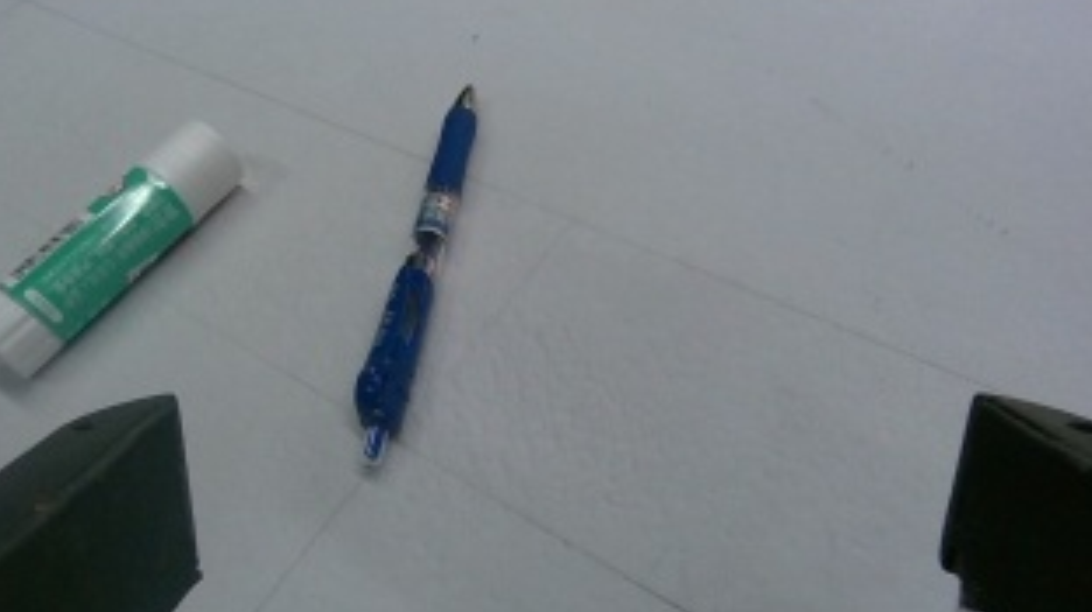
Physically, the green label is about 2.2 inches in length.
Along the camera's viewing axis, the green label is 9.1 inches out.
